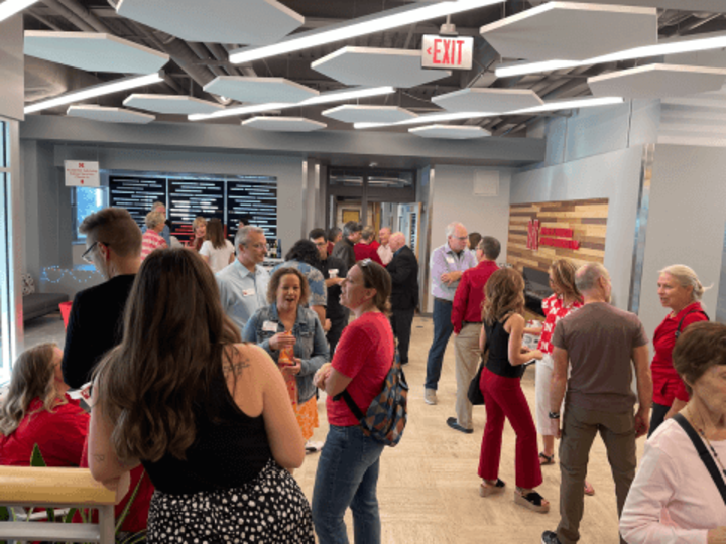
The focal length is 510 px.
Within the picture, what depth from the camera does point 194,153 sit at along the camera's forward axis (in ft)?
31.8

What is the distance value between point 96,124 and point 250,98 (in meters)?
4.13

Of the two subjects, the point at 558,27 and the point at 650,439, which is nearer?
the point at 650,439

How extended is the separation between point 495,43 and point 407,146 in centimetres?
525

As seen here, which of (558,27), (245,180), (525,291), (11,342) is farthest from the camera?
(245,180)

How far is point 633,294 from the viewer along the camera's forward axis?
17.8 ft

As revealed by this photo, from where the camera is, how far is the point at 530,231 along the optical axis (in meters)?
8.63

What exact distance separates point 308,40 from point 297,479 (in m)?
3.22

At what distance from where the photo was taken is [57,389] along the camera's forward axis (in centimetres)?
210

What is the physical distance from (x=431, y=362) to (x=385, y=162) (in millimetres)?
5596

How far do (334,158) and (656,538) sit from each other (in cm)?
895

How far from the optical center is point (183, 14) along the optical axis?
3.04 m

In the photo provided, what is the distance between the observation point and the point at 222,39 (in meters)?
3.52

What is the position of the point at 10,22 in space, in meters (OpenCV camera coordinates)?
(-2.67, -1.89, 3.88)

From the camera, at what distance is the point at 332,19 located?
575 centimetres

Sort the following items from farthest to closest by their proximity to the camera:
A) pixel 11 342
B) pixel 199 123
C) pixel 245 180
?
pixel 245 180
pixel 199 123
pixel 11 342

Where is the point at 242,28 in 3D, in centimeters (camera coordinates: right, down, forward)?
(-76, -154, 324)

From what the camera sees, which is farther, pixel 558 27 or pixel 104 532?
pixel 558 27

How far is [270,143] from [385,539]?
7.03 meters

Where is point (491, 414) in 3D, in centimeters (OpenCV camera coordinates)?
(84, 94, 336)

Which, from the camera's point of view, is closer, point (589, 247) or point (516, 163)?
point (589, 247)

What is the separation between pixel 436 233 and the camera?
10.0 meters

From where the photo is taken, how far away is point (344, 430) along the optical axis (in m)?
2.15
